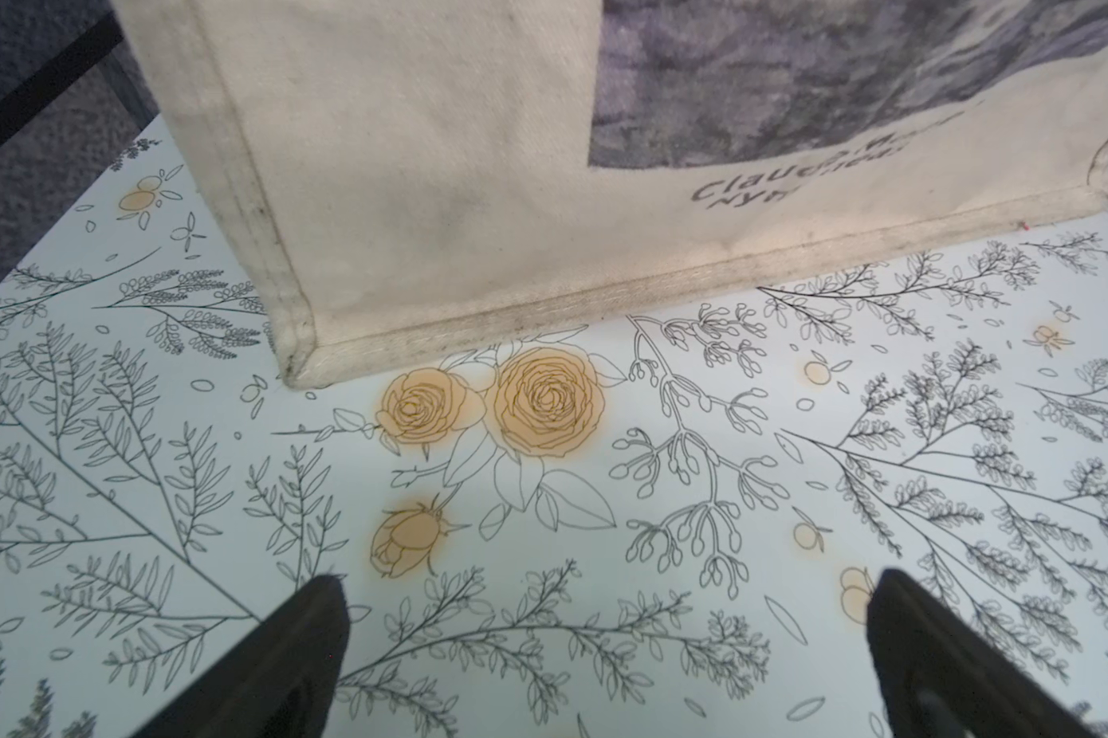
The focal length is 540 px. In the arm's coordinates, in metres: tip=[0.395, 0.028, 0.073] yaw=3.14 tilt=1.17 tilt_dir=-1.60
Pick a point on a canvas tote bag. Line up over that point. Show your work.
Canvas tote bag: pixel (406, 68)
Where the gripper would land: (590, 656)
Offset right in the picture ≈ -0.043 m
Offset up in the picture ≈ 0.086 m
Picture right, in the arm's axes = (cos(yaw), sin(yaw)) = (cos(3.14), sin(3.14)) = (-1.000, 0.002)
Picture up, in the arm's axes = (-sin(yaw), cos(yaw)) = (-0.002, -1.000)
Move = offset right × picture right + offset up × picture up = -0.043 × (-1.000, 0.002) + 0.086 × (-0.002, -1.000) = (0.043, -0.086) m
Target = tip + move = (0.395, 0.028) + (0.043, -0.086) = (0.438, -0.058) m
Length of the move = √(0.043² + (-0.086)²) = 0.096 m
Lined up to begin with (within 0.02 m)? 0.096 ≥ 0.02, so no
